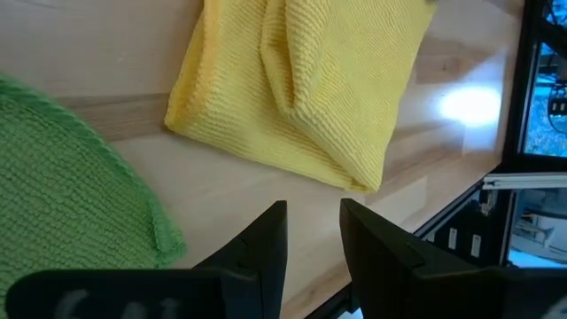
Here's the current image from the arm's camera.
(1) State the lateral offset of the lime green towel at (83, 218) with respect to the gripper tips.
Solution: 72 mm left
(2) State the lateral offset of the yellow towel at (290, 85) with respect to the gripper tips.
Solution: 9 mm left
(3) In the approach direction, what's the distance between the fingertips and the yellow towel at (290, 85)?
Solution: 21 mm
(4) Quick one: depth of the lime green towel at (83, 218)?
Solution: 86 mm
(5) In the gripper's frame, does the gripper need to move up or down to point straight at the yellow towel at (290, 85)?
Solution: up
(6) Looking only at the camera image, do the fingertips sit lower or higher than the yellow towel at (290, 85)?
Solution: lower
